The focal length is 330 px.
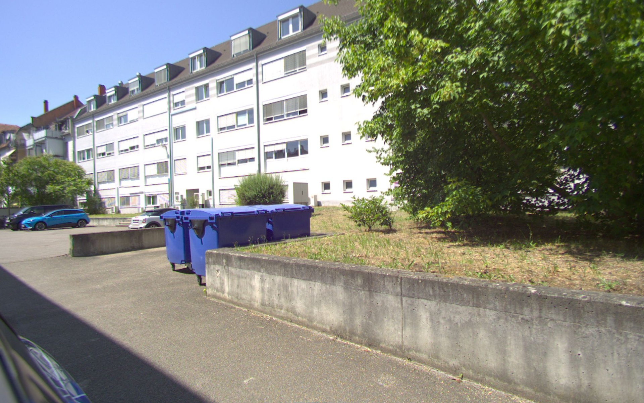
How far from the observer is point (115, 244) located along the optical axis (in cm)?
1051

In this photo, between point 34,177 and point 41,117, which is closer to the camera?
point 34,177

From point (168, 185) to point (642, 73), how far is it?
3420 cm

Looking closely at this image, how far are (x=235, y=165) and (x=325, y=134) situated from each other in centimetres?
894

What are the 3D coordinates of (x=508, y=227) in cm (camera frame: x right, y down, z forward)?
(380, 52, 663)

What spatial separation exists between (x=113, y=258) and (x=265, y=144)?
17.2m

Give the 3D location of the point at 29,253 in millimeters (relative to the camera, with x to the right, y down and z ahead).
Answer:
(-9832, 1757, 11445)

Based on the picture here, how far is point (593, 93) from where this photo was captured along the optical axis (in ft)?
14.2

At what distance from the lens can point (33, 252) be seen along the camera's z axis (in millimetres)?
11830

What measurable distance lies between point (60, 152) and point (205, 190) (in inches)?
1161

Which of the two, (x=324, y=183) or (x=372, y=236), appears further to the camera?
(x=324, y=183)

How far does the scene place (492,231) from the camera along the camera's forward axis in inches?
238

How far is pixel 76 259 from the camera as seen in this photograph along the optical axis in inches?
374

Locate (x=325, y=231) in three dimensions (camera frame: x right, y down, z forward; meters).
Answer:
(0.23, 0.76, 8.52)

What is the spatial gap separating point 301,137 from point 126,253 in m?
15.3

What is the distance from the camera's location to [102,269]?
7784mm

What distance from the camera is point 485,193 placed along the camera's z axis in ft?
17.6

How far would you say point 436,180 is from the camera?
22.7ft

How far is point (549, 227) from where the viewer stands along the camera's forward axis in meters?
6.20

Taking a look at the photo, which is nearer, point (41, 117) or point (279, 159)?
point (279, 159)

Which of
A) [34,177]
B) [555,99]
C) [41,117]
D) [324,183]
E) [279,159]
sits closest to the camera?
[555,99]

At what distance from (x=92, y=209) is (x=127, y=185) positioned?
582cm

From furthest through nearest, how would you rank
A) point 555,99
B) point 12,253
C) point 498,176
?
point 12,253
point 498,176
point 555,99
